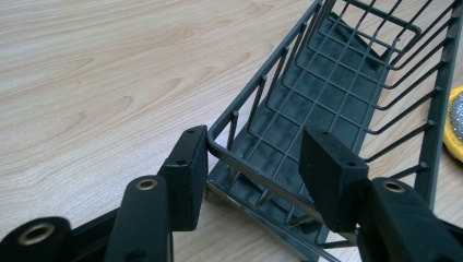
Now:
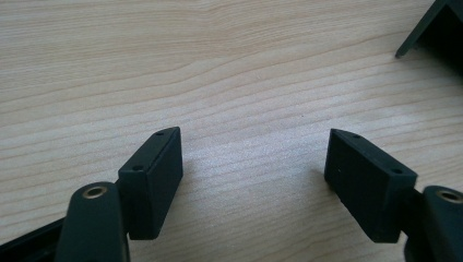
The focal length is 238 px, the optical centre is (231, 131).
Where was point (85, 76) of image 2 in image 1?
out of view
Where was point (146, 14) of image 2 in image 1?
out of view
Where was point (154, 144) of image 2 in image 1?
on the gripper
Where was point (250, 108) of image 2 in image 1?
out of view
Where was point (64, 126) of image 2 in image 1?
out of view
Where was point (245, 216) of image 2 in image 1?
out of view
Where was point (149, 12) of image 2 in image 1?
out of view
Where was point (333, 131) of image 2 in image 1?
on the gripper
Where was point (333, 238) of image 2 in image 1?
out of view
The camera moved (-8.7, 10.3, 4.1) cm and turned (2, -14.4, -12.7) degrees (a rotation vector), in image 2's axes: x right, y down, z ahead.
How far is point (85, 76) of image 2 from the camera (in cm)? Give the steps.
Same point in image 1: out of view, so can't triangulate
Depth by eye ≈ 13.7 cm
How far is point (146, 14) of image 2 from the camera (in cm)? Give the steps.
Same point in image 1: out of view, so can't triangulate
Depth by eye ≈ 16.4 cm
